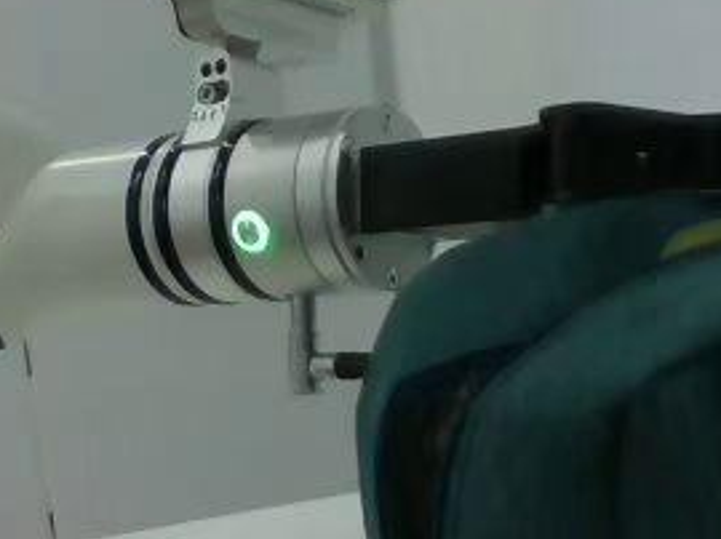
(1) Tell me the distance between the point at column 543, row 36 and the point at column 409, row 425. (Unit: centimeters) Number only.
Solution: 72
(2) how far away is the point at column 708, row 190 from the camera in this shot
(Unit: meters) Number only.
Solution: 0.39
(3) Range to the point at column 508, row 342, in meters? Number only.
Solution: 0.34
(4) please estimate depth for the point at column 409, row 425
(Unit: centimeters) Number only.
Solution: 34
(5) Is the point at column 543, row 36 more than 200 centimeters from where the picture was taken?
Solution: no
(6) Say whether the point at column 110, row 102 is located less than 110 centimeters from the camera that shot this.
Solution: no
